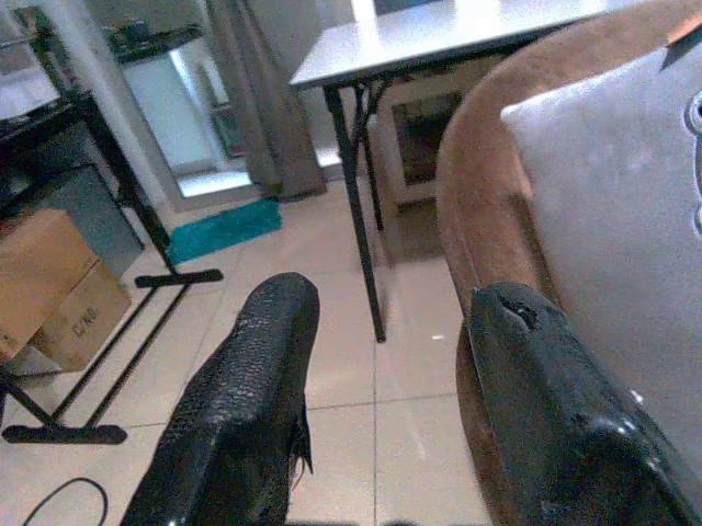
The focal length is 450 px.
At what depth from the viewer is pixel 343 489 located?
904 millimetres

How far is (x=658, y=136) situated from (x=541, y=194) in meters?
0.100

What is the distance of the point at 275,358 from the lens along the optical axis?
6.7 centimetres

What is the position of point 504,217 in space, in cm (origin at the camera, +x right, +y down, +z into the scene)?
(15.1, -4.7, 46.3)

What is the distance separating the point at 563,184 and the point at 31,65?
1.551m

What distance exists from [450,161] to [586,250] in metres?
0.236

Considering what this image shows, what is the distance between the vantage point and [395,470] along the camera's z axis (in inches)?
35.91

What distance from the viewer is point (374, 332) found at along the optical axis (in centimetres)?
123.5

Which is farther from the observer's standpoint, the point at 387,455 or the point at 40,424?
the point at 40,424

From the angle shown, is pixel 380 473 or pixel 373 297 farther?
pixel 373 297

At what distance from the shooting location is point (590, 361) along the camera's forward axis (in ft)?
0.218

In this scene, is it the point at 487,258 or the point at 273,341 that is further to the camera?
the point at 487,258

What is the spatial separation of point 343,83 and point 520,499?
2.748ft

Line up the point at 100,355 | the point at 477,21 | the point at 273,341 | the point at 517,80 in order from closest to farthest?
the point at 273,341, the point at 517,80, the point at 477,21, the point at 100,355

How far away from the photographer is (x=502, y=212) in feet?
1.530

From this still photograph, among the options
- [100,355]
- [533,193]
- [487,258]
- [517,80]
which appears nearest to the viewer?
[533,193]

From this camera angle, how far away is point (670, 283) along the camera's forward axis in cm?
27.9

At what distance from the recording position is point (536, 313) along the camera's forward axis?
0.078 m

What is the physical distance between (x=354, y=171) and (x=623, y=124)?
650 millimetres

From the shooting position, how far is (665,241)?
0.907ft

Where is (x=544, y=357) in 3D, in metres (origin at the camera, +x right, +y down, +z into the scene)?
(0.029, 0.015, 0.068)

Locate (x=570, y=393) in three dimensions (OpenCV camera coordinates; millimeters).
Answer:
(30, 18, 62)

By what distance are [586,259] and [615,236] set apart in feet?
0.105
